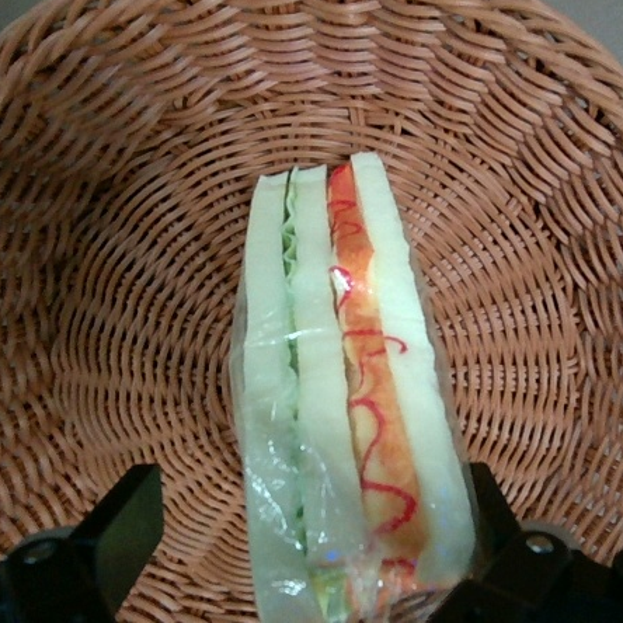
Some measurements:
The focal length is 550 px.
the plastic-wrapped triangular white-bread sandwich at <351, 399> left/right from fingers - 4 millimetres right
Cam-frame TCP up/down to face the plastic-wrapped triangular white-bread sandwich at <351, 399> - up
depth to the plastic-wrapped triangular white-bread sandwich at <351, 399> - 132 millimetres
